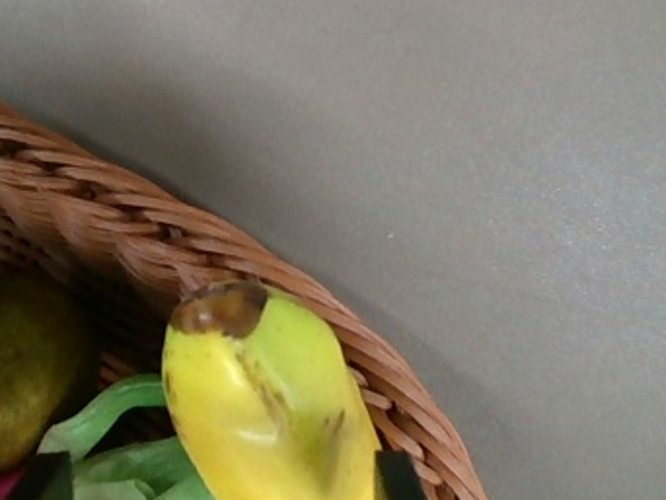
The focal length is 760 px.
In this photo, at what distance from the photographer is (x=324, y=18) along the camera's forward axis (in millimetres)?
244

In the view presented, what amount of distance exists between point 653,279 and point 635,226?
0.058 ft

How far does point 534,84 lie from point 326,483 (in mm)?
147

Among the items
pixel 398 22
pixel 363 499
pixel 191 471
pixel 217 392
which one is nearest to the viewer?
pixel 217 392

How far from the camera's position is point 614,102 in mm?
244

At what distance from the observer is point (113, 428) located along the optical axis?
0.752 feet

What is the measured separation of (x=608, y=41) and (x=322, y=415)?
0.161m

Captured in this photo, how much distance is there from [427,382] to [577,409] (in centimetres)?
4.9

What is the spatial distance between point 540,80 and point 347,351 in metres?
0.114

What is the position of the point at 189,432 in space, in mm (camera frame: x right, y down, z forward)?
(-29, 37, 154)

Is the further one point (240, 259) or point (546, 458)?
point (546, 458)

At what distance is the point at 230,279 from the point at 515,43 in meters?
0.123

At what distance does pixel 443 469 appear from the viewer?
7.52 inches

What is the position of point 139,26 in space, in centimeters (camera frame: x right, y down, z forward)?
(-6.6, -7.6, 24.7)

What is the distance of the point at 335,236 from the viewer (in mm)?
252

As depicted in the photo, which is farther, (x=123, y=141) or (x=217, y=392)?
(x=123, y=141)

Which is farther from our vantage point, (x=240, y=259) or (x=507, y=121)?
(x=507, y=121)

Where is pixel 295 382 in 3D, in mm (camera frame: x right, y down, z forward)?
(-7, 25, 144)

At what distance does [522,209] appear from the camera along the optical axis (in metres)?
0.249

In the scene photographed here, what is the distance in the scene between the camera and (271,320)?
0.141 metres

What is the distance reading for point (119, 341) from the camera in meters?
0.257

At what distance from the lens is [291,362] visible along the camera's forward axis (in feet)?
0.471

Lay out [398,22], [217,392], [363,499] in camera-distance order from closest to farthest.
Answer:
[217,392] < [363,499] < [398,22]
